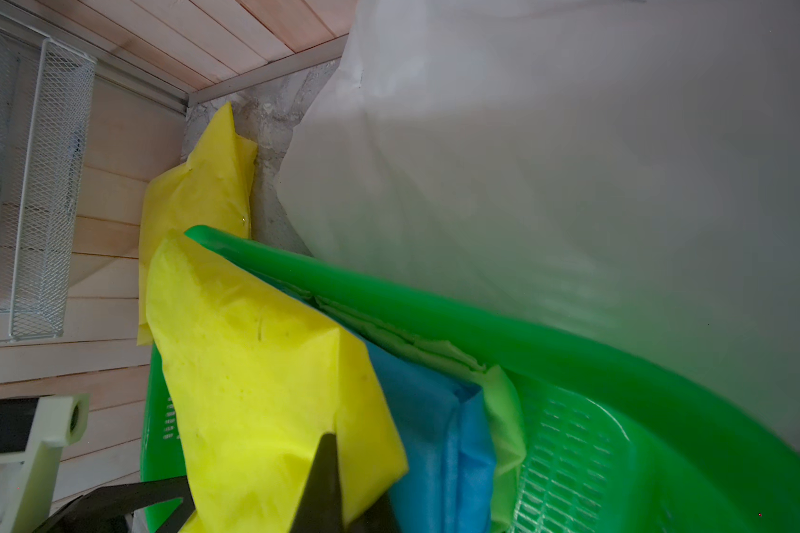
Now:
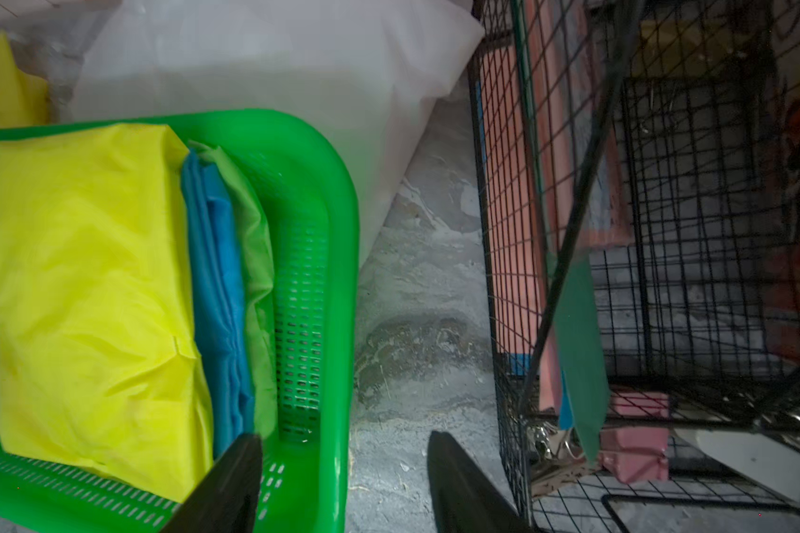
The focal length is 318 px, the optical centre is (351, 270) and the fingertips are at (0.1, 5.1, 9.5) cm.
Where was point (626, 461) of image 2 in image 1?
out of view
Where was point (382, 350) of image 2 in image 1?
out of view
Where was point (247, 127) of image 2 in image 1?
[552, 342]
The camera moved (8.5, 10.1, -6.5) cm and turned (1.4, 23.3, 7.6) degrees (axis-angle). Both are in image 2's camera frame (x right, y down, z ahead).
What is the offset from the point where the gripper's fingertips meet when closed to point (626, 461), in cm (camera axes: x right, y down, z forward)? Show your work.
Match in image 1: out of view, so can't triangulate
Estimated depth ≈ 19.8 cm
Right of the camera ≈ 17.2 cm
Down from the camera ≈ 11.2 cm
Offset = (right, down, depth) - fingertips = (17.2, 11.2, 19.8) - (0.1, 5.1, 9.5) = (17.1, 6.1, 10.3) cm
Between the fingers? no
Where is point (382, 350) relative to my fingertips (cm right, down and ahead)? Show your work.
Match in image 1: out of view, so can't triangulate
Estimated depth ≈ 26.6 cm
Right of the camera ≈ 2.6 cm
Down from the camera ≈ 6.3 cm
Offset = (right, down, depth) - fingertips = (2.6, 6.3, 26.6) - (0.1, 5.1, 9.5) = (2.5, 1.2, 17.1) cm
Between the fingers? no
